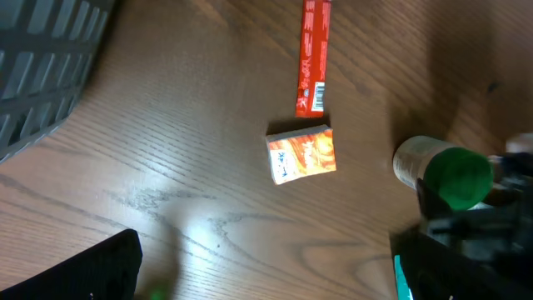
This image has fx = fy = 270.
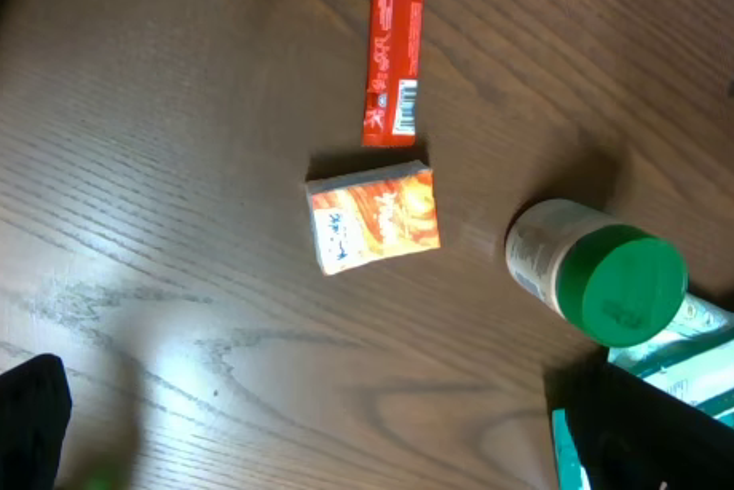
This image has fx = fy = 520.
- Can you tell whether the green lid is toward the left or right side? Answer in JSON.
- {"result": "right"}
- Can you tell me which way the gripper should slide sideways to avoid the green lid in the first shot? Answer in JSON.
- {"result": "left"}
